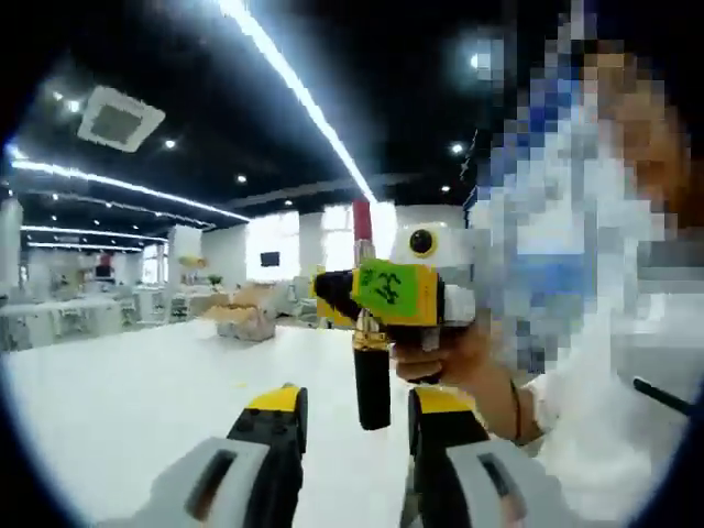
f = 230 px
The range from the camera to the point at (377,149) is 11 feet.
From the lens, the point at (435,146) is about 10 feet away.
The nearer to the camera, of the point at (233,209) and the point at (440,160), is the point at (440,160).
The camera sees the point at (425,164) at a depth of 12 feet.
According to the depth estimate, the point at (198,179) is 11 feet from the camera.
